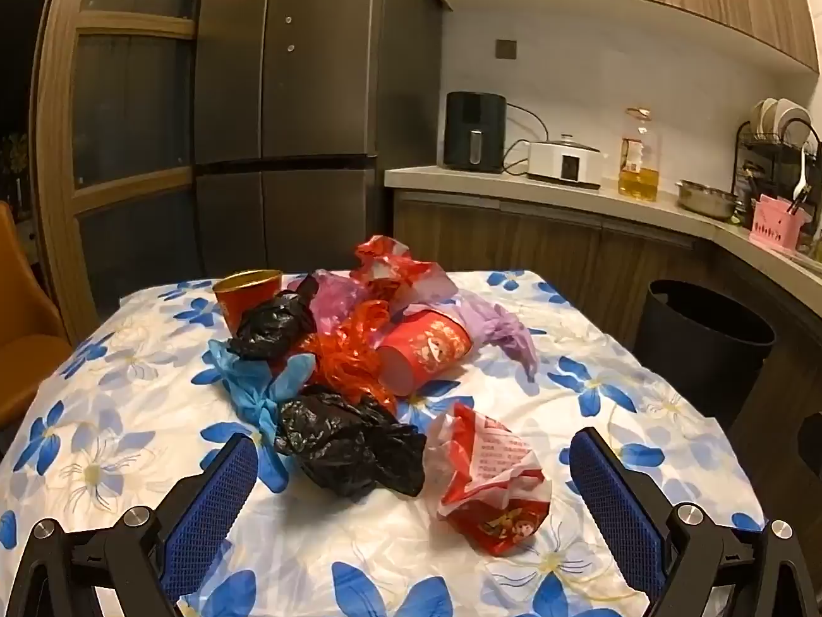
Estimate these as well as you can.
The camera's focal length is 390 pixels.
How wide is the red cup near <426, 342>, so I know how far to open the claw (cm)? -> 6.1 centimeters
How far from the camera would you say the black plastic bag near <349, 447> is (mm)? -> 218 millimeters
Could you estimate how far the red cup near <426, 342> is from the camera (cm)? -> 34.7 centimeters
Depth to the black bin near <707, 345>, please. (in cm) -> 36.5 centimeters
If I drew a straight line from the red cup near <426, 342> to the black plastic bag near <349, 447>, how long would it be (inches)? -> 5.9 inches
